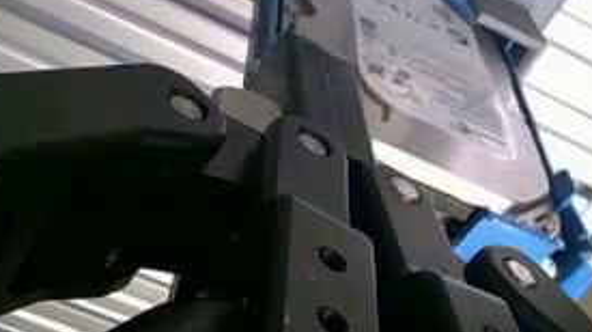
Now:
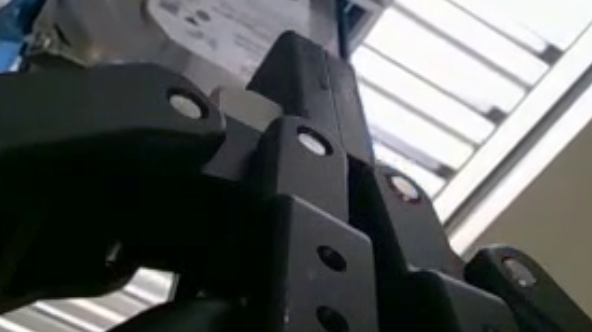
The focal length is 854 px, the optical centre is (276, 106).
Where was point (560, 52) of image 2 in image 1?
out of view
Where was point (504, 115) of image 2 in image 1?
out of view
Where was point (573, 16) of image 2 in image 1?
out of view
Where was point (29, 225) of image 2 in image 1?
on the gripper
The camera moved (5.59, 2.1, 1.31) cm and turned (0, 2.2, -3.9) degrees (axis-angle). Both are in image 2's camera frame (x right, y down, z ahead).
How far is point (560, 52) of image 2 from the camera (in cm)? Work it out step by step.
Same point in image 1: out of view, so can't triangulate
Depth ~ 39.6 cm
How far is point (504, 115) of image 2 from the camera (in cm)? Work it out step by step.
Same point in image 1: out of view, so can't triangulate
Depth ~ 41.4 cm
